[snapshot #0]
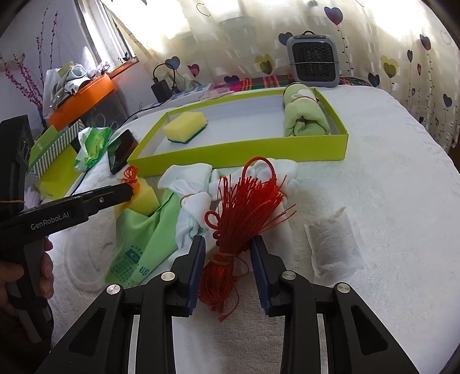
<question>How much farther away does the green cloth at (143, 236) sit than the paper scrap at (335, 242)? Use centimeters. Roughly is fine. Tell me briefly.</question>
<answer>4 cm farther.</answer>
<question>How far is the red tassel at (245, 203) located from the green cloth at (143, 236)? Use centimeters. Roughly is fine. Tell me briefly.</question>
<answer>approx 10 cm</answer>
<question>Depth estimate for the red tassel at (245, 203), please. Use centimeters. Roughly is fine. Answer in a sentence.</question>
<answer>Its depth is about 12 cm.</answer>
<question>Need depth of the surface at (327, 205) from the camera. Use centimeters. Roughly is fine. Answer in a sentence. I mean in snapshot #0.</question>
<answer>It's 15 cm away.</answer>
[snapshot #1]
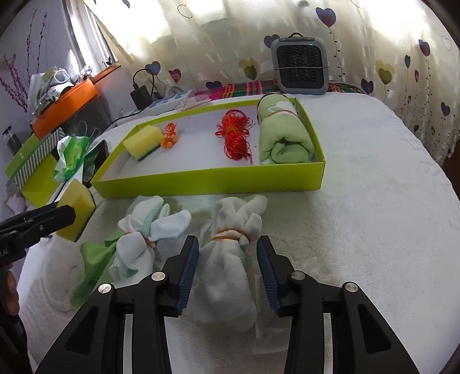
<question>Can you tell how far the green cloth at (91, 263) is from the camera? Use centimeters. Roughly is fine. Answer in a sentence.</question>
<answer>It's about 12 cm away.</answer>
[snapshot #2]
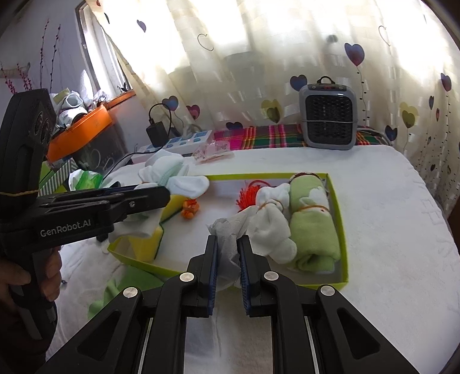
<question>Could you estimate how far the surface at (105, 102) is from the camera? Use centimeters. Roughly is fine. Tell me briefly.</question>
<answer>Approximately 51 cm.</answer>
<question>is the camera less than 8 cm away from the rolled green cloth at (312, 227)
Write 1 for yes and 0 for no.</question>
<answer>0</answer>
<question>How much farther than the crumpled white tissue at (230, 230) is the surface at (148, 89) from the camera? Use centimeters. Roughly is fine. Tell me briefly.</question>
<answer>Around 33 cm deeper.</answer>
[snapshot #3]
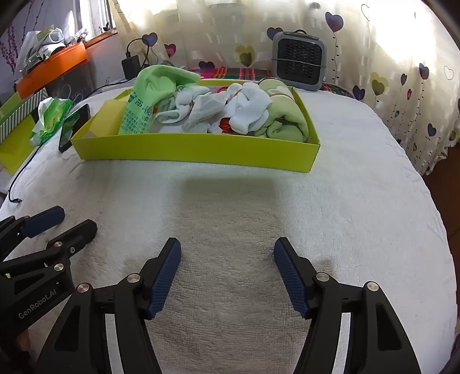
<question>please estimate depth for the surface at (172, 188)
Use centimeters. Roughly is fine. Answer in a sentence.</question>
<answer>Its depth is about 15 cm.</answer>
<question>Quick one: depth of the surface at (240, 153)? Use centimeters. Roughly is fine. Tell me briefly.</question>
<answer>15 cm or so.</answer>
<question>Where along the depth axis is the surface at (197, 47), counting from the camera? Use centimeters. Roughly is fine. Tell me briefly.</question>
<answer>Roughly 40 cm.</answer>
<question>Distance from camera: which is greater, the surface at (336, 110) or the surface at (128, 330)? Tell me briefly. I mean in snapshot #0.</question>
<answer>The surface at (336, 110), I'd say.</answer>
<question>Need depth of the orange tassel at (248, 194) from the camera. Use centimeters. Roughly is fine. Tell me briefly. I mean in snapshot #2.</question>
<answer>Maybe 23 cm.</answer>
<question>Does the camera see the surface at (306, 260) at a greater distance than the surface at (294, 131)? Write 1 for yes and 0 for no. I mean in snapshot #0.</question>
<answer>0</answer>
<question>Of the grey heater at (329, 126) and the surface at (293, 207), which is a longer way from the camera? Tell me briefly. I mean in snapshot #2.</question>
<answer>The grey heater at (329, 126), I'd say.</answer>
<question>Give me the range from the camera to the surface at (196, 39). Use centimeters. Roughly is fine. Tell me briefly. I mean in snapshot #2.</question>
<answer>Roughly 32 cm from the viewpoint.</answer>
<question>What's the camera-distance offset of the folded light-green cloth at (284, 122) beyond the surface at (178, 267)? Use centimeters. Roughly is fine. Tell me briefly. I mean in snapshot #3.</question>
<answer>Estimated 5 cm.</answer>
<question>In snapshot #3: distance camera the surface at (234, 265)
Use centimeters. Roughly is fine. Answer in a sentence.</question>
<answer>That's 11 cm.</answer>
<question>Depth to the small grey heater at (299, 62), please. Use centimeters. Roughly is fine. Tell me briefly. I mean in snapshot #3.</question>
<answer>30 cm or so.</answer>
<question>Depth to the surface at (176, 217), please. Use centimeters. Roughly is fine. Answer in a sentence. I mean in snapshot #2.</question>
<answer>The surface at (176, 217) sits about 26 cm away.</answer>
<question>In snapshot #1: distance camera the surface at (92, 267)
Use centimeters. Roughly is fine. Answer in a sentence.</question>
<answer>The surface at (92, 267) sits about 12 cm away.</answer>
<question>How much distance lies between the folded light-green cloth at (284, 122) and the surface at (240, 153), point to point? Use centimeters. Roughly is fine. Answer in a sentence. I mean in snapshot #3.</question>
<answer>I'd say 5 cm.</answer>
